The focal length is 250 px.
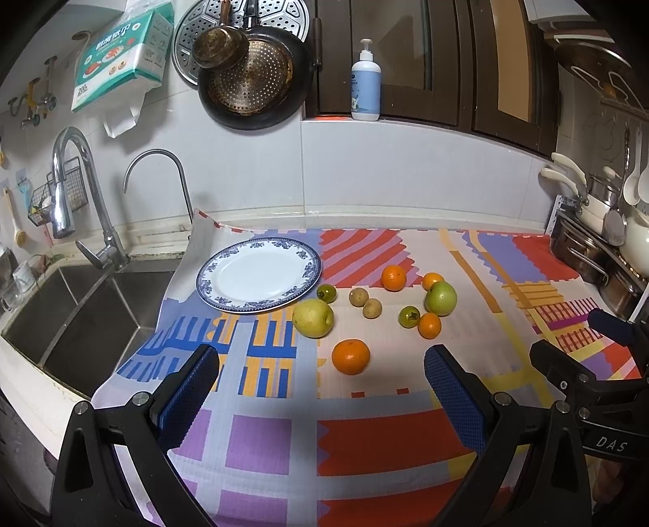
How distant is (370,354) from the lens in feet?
0.950

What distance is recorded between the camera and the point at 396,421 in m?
0.215

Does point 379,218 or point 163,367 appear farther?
point 379,218

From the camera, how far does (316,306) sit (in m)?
0.298

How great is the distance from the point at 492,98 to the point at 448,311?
0.567 metres

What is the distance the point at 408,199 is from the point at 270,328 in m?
0.407

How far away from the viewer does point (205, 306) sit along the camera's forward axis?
0.362 metres

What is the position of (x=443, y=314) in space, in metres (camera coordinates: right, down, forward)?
(0.175, 0.056, 0.324)

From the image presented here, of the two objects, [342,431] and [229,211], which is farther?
[229,211]

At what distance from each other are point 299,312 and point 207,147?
41.4cm

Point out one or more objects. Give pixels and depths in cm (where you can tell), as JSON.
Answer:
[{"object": "soap bottle", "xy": [366, 85], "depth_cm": 37.9}, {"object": "green apple", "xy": [441, 298], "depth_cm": 31.6}, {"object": "yellow pear", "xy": [312, 318], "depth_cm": 29.1}, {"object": "steel sink", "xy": [81, 308]}]

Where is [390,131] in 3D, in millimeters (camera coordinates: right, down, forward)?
(138, -291, 432)

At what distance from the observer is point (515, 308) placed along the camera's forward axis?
337mm

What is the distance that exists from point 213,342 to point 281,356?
9.8cm

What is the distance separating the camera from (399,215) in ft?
1.745

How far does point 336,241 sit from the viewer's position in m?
0.522

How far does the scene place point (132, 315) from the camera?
0.380 m

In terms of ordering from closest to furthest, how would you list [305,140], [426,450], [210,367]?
[210,367] < [426,450] < [305,140]
